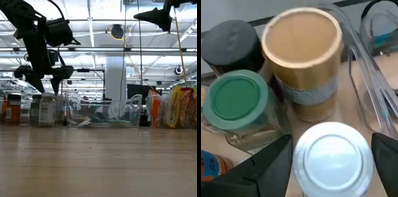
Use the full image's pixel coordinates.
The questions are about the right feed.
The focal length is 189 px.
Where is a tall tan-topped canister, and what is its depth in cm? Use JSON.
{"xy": [301, 43], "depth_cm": 13.2}
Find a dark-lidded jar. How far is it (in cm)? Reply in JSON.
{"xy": [231, 40], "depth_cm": 13.7}
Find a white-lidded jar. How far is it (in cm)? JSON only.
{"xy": [332, 158], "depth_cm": 10.0}
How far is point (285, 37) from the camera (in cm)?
13.4
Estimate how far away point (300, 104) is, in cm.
17.1
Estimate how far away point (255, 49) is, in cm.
13.5
